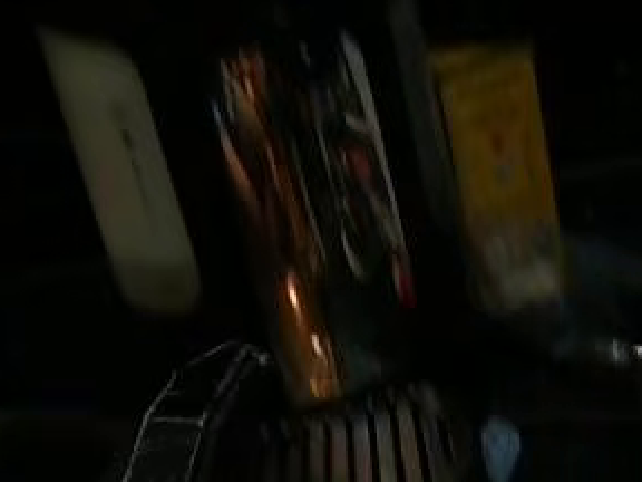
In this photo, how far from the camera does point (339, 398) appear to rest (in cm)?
37.7

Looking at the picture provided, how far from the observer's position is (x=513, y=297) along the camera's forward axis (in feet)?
1.42

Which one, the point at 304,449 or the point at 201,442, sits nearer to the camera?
the point at 201,442

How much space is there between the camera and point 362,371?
0.38m

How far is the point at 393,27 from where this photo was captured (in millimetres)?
341

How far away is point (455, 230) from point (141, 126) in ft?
0.46

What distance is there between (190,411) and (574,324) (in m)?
0.36

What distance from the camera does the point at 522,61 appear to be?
475mm

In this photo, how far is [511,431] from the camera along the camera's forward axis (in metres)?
0.38

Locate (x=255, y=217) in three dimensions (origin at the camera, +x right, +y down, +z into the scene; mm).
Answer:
(-25, -10, 360)

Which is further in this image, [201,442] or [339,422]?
[339,422]

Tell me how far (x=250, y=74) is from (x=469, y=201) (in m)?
0.18

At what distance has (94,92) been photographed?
37.3 cm

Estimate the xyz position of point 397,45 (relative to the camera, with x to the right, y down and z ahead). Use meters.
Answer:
(0.030, -0.075, 0.346)

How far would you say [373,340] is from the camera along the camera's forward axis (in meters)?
0.37

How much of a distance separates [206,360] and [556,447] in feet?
0.95

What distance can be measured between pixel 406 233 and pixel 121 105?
12.5cm

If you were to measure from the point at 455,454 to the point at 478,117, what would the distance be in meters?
0.21

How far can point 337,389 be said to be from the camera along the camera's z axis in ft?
1.23

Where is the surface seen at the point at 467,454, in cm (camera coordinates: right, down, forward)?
(5.5, 7.8, 33.1)

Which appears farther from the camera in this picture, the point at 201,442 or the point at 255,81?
the point at 255,81
